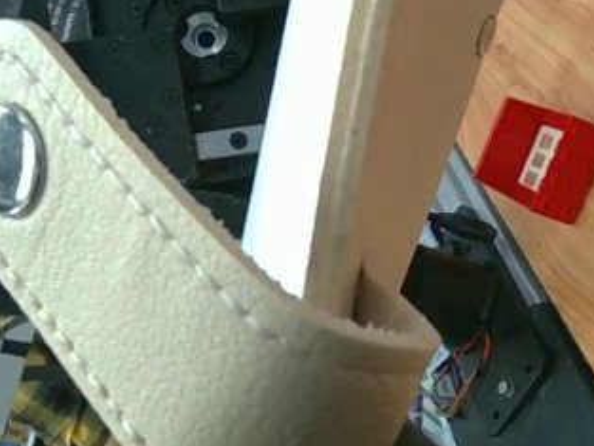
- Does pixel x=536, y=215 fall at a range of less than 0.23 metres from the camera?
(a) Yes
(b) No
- b
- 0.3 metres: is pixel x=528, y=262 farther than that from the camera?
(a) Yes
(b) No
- a
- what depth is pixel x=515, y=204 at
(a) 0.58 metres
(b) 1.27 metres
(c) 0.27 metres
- a
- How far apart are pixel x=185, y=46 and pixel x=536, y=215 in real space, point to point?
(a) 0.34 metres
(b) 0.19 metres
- a
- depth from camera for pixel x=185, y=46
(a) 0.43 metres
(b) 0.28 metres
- b
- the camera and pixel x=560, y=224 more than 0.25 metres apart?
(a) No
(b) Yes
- b
